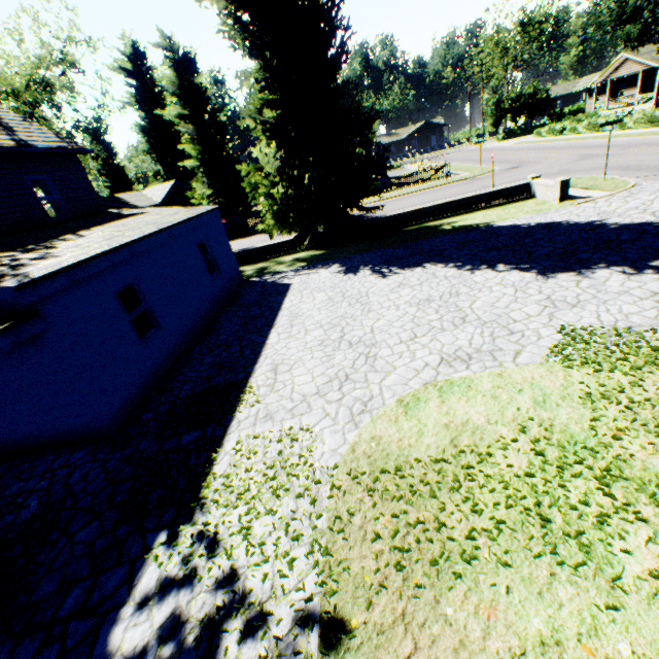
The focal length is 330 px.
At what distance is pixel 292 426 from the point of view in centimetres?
600

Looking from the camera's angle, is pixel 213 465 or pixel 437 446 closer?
pixel 437 446

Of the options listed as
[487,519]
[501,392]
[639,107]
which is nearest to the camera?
[487,519]

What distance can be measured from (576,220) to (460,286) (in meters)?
6.46

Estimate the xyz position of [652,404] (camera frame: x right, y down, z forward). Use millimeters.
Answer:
(4520, 1045, 4613)

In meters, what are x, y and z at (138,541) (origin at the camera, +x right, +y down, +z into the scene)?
(-2.73, 3.02, 4.70)

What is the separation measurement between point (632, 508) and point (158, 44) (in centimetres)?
3748

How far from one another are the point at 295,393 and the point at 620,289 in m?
7.61

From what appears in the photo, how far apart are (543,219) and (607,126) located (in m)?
6.64

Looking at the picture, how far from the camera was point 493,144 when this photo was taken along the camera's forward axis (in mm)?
52250

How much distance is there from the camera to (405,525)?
13.1 ft

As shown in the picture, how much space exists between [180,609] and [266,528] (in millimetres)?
1196

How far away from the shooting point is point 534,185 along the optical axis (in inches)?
640

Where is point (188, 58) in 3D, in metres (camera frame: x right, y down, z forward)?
(-11.30, -21.82, 26.50)

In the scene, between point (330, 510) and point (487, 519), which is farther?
point (330, 510)

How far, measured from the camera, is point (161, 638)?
3.57 meters

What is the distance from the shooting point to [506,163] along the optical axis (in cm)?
3036

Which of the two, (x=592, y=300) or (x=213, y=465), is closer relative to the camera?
(x=213, y=465)

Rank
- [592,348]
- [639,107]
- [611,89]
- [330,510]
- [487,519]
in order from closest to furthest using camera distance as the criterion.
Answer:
[487,519], [330,510], [592,348], [639,107], [611,89]

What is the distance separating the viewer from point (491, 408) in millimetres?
5293

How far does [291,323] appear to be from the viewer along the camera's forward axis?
1008 cm

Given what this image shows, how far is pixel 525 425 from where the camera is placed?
15.9ft

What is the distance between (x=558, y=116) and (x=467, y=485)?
70.6 meters
